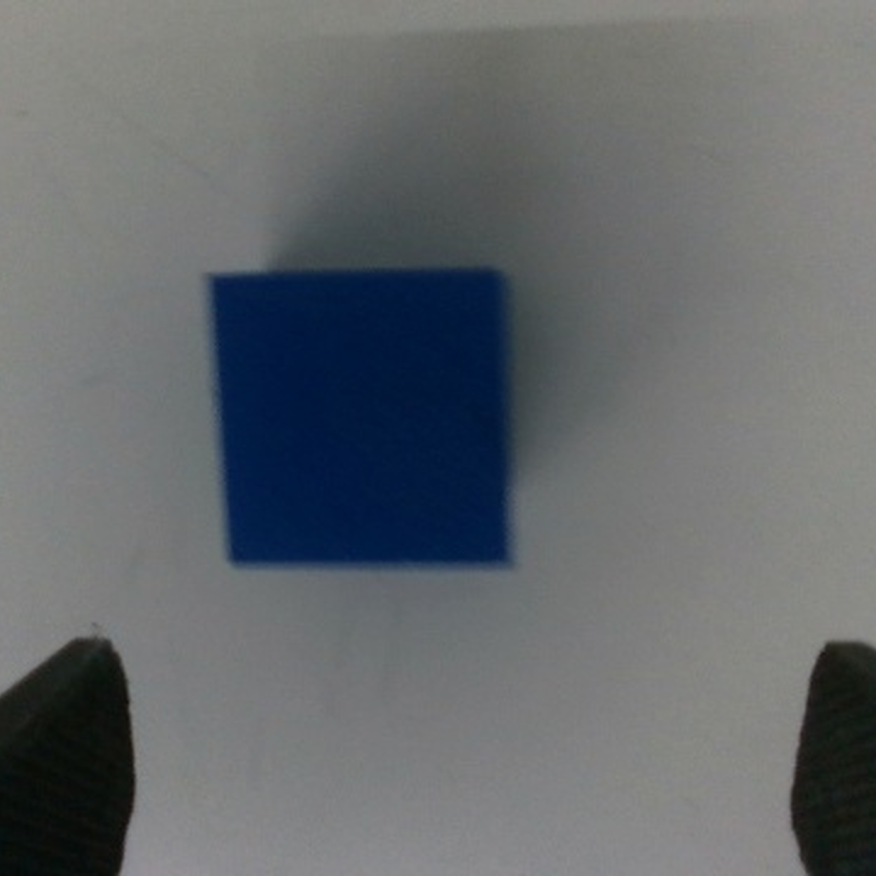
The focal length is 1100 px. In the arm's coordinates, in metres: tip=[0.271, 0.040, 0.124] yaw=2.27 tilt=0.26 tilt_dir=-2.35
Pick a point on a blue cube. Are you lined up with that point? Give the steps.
Blue cube: at (361, 351)
Where the gripper would land: (443, 543)
Error right in the picture ≈ -0.014 m
Error up in the picture ≈ 0.042 m
Picture right, in the arm's axes = (cos(yaw), sin(yaw)) = (cos(2.27), sin(2.27)) = (-0.644, 0.765)
Picture up, in the arm's axes = (-sin(yaw), cos(yaw)) = (-0.765, -0.644)
Move = error right * picture right + error up * picture up = -0.014 * (-0.644, 0.765) + 0.042 * (-0.765, -0.644) = (-0.023, -0.038) m
Goal = tip + move = (0.271, 0.040) + (-0.023, -0.038) = (0.248, 0.002) m
Length of the move = sqrt((-0.023)^2 + (-0.038)^2) = 0.044 m
Lined up (within 0.02 m)? 0.044 >= 0.02, so no
